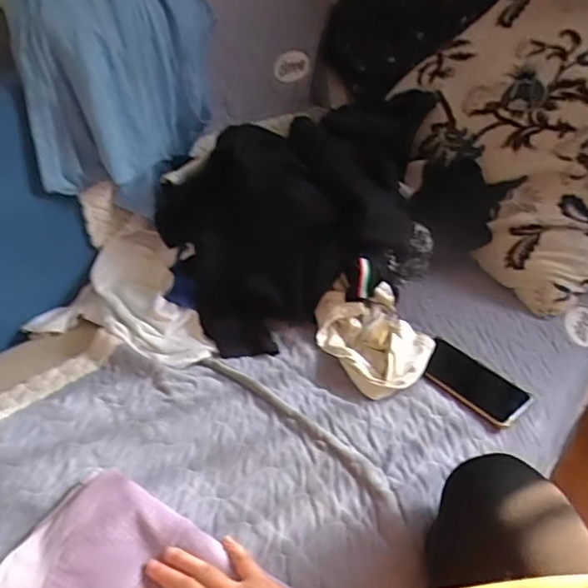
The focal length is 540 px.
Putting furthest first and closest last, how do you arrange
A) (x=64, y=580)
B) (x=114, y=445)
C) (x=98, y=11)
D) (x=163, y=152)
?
(x=163, y=152) > (x=98, y=11) > (x=114, y=445) > (x=64, y=580)

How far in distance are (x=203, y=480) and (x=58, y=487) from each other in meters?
0.159

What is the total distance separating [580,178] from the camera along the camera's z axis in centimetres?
92.2

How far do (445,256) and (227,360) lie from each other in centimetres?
43.3

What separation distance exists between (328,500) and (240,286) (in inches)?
14.11

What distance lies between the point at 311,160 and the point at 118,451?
0.524 meters

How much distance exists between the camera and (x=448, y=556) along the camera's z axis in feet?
1.538

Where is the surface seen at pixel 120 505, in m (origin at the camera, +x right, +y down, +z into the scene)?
(-0.180, 0.220, 0.562)

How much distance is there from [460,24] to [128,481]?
1122 mm

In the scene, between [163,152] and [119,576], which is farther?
[163,152]

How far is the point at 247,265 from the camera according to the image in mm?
832

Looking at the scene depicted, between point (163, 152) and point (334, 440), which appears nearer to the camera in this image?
point (334, 440)

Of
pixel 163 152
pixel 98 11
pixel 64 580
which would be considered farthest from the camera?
pixel 163 152

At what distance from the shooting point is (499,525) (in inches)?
17.77

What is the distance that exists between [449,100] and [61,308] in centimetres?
78.0

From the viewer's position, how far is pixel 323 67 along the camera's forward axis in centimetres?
115.0

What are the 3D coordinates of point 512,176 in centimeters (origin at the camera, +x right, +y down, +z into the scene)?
(39.6, -21.3, 98.0)

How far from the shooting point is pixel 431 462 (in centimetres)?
63.8

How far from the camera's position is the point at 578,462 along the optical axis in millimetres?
1181

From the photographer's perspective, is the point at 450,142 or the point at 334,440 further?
the point at 450,142

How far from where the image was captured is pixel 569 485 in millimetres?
1165

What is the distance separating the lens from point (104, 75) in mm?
768

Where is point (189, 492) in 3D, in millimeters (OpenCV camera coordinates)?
(-117, 223, 607)
